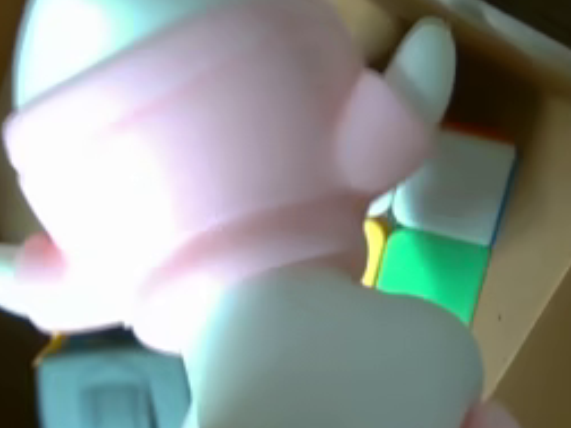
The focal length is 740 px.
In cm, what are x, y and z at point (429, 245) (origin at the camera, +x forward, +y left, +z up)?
(16.7, -3.3, -0.7)

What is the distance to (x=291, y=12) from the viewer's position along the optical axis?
0.114 meters

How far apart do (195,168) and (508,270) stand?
0.136m

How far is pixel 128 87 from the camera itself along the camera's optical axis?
110 millimetres

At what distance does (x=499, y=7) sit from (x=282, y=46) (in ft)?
0.376

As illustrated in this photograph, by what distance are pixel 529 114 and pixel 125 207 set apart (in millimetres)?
136

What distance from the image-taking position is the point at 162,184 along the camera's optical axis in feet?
0.360

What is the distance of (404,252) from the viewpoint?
0.168 m

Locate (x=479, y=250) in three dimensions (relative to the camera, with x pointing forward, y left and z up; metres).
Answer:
(0.165, -0.045, -0.008)

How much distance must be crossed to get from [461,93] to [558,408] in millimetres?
91

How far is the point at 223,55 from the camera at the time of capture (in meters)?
0.110

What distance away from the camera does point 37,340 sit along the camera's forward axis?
244 mm

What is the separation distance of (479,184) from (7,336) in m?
0.164

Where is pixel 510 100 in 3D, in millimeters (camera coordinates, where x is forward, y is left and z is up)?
(207, -65, 32)

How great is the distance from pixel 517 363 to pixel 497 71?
8.7 centimetres

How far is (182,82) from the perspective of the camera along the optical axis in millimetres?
110

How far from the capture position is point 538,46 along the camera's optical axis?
0.375 ft

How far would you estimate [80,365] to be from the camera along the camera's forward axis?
174 mm
